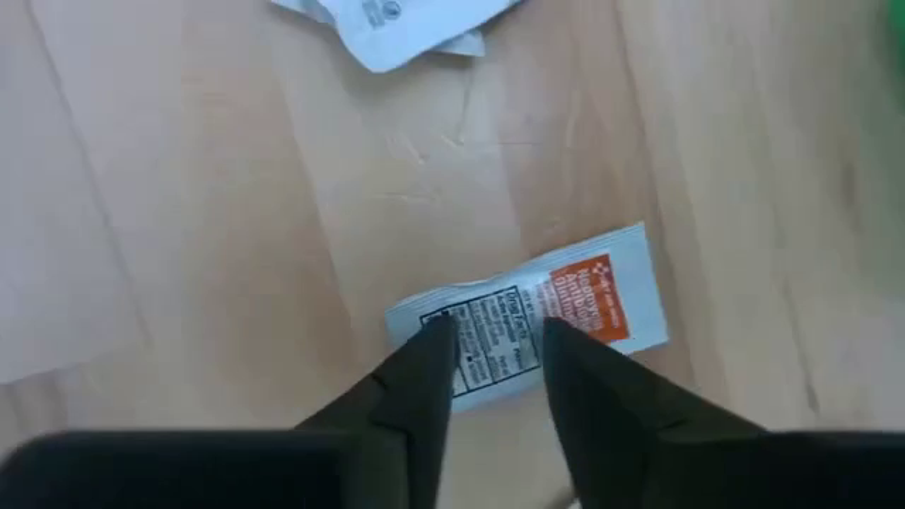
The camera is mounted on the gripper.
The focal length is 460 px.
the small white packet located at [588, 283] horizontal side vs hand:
right
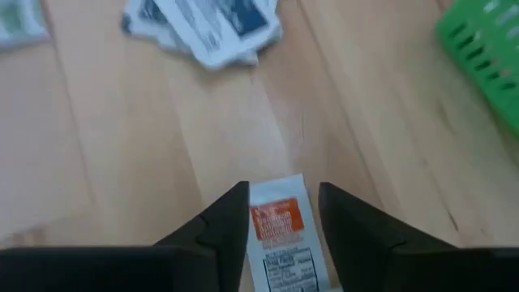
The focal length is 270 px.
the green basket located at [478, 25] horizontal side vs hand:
right
